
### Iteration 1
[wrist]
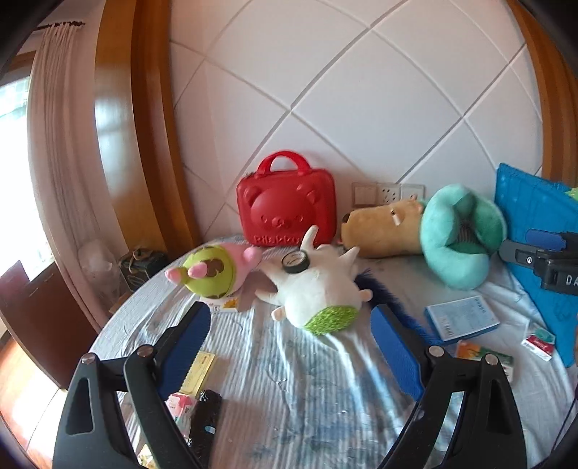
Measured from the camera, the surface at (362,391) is 281 millimetres away.
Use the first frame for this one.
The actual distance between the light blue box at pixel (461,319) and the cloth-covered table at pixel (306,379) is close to 333 millimetres.

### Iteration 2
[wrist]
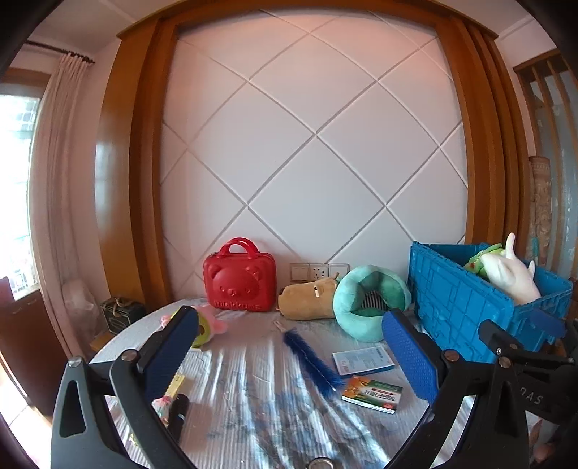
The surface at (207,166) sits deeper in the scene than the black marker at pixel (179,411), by 566 millimetres.
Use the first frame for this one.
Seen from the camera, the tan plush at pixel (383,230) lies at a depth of 553 millimetres.
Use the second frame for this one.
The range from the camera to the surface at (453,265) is 499 millimetres.
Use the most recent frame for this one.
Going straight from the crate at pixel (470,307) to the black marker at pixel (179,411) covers 725 millimetres.
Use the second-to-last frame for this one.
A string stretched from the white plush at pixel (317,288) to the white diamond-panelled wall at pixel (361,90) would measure 608 millimetres.
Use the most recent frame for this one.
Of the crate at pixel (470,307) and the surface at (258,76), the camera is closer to the crate at pixel (470,307).
